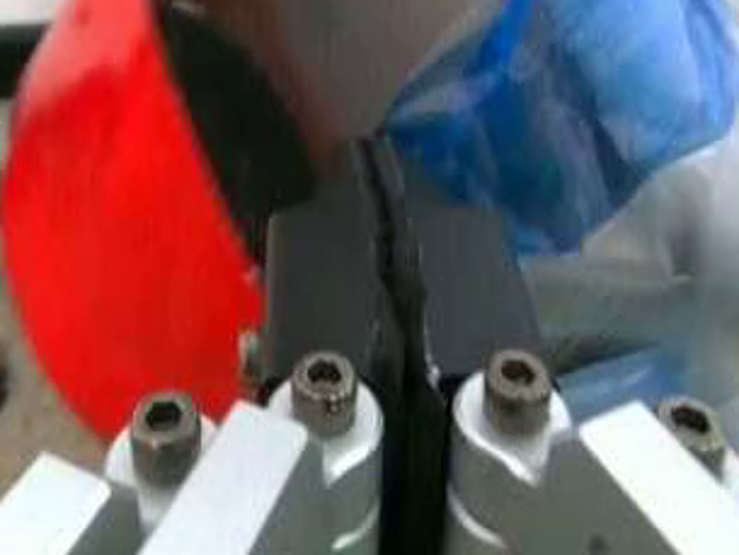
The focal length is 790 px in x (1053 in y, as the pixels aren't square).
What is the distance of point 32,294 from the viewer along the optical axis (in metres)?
0.310

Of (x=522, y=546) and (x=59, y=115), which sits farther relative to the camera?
(x=59, y=115)

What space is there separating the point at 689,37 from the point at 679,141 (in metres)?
0.015

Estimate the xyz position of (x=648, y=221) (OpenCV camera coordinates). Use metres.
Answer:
(0.054, -0.008, 0.158)

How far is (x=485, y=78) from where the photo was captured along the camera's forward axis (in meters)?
0.140

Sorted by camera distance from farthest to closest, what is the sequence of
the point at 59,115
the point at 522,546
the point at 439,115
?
the point at 59,115 > the point at 439,115 > the point at 522,546

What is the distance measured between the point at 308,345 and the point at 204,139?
0.124 m

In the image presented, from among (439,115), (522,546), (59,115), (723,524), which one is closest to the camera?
(723,524)

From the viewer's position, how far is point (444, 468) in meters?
0.097

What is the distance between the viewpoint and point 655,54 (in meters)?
0.144

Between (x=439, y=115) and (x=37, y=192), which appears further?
(x=37, y=192)

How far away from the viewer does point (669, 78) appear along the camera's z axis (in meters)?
0.146

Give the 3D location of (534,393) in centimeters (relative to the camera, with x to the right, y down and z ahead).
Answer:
(1.8, 0.9, 9.0)

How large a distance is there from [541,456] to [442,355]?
0.015 m

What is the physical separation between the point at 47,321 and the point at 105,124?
90 mm

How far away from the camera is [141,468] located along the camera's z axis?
0.086 m

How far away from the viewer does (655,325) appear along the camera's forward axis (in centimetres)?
17.1

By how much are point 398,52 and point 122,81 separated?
109 mm

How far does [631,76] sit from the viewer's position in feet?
0.472

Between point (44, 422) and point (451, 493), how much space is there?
0.422 m

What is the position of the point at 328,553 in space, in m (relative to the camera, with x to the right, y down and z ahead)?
(-0.005, 0.023, 0.089)

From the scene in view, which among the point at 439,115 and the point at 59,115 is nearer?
the point at 439,115

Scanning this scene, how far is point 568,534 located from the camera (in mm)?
82
